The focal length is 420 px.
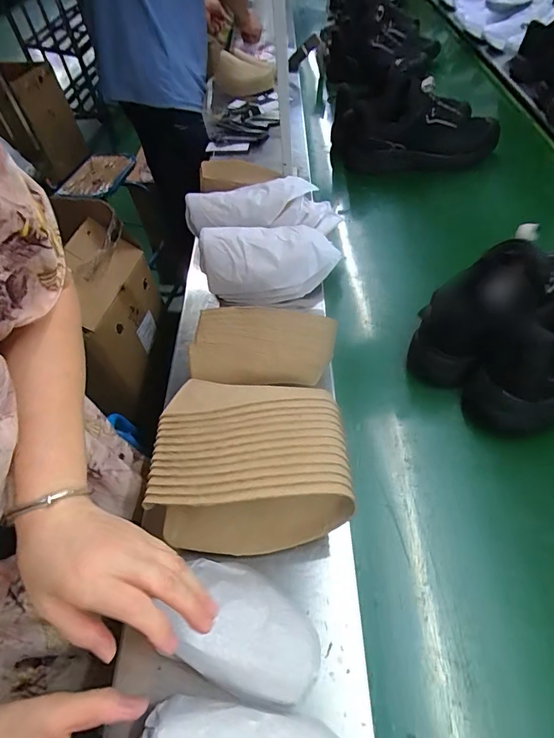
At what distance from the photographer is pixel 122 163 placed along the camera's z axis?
1.681 metres

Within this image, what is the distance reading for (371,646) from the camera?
1.377 ft

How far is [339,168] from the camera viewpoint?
40.95 inches

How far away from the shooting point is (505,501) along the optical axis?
1.611 ft

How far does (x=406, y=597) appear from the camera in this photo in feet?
1.446

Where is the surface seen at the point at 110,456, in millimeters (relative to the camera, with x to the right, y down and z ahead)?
(-220, 116, 561)

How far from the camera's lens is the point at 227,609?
0.380 meters

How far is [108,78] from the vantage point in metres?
1.333

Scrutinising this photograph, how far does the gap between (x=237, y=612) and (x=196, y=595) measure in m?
0.098

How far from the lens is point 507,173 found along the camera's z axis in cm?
93.6

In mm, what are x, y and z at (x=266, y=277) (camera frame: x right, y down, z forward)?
(-16, -143, 659)

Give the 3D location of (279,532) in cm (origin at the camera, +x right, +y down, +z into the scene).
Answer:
(0.3, 17.1, 44.3)

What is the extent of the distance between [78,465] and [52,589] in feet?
0.307

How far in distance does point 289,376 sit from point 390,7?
118.4 centimetres

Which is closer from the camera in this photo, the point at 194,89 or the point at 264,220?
the point at 264,220

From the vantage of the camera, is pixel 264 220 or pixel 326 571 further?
pixel 264 220

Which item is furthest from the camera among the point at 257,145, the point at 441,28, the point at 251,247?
the point at 441,28

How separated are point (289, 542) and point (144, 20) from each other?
1286 mm

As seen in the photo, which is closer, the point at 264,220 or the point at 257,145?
the point at 264,220

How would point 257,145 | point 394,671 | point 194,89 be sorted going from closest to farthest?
1. point 394,671
2. point 257,145
3. point 194,89

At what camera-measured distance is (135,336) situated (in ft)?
4.002

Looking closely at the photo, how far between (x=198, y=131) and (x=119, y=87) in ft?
1.497

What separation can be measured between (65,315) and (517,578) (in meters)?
0.521
